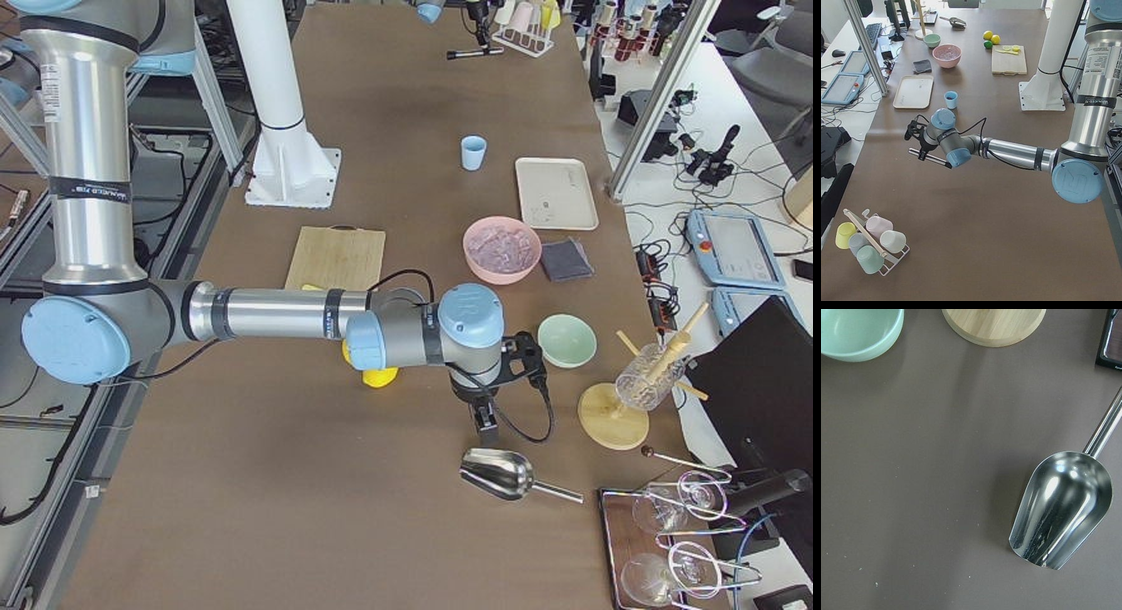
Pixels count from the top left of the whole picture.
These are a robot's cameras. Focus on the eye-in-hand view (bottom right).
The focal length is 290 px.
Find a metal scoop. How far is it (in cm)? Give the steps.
Location: (1062, 509)
Edge pixels: (1050, 456), (1113, 495)
Apparent size = √((1113 - 1050)² + (495 - 456)²) = 74 px
Physical size ≈ 8.3 cm
Depth = focal length · physical size / apparent size = 290 · 8.3 / 74 = 32.5 cm
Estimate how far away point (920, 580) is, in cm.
35.2
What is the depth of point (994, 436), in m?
0.379
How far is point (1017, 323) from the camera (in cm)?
39.2
